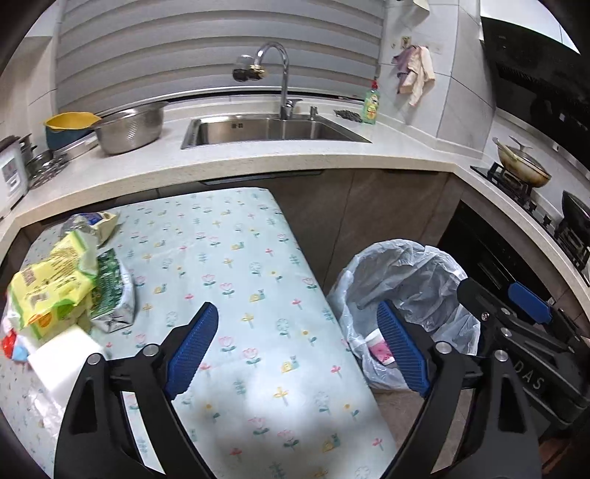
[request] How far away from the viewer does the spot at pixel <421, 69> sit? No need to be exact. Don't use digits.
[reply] sixty-seven centimetres
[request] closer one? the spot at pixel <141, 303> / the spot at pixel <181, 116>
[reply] the spot at pixel <141, 303>
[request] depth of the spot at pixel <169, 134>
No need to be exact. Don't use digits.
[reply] sixty centimetres
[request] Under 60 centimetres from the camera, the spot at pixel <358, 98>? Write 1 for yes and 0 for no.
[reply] 0
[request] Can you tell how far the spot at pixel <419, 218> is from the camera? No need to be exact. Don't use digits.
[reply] eighty-seven centimetres
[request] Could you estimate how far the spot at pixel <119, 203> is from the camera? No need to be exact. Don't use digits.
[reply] forty centimetres
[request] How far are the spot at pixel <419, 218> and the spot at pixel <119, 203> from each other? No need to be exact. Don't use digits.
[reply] one hundred five centimetres
